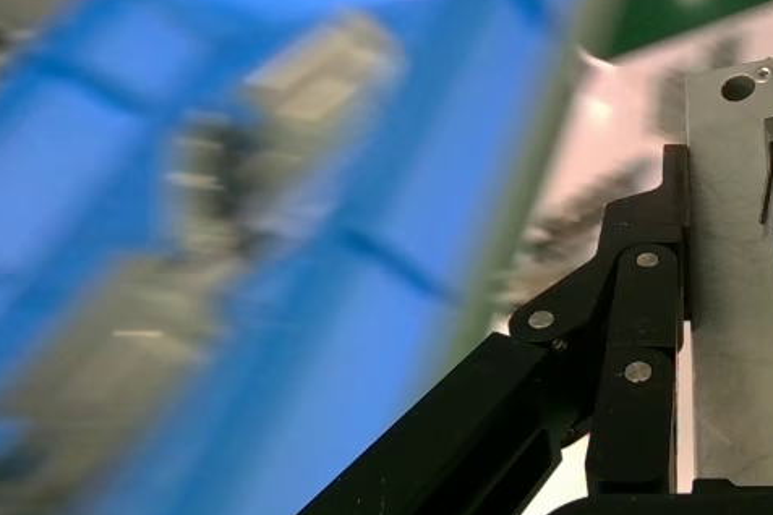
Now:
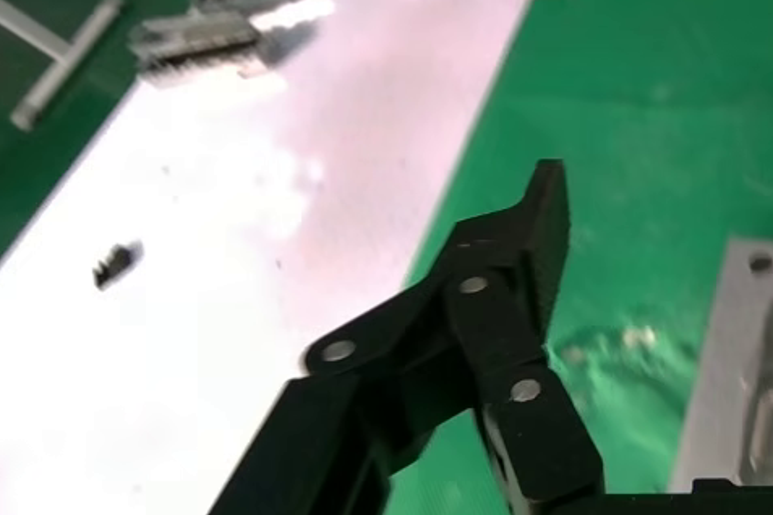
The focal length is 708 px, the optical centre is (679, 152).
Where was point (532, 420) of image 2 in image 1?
on the gripper
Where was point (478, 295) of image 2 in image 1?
on the gripper
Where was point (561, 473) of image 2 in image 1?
on the gripper
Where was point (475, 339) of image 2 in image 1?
on the gripper
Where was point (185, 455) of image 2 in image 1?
out of view
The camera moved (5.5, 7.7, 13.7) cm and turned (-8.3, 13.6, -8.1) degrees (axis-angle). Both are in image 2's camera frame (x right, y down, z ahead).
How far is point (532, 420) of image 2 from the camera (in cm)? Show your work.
Match in image 1: it moves with the camera, so can't triangulate
Depth by eye ≈ 8.8 cm
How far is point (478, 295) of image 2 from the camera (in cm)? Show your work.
Match in image 1: it moves with the camera, so can't triangulate
Depth by eye ≈ 11.3 cm
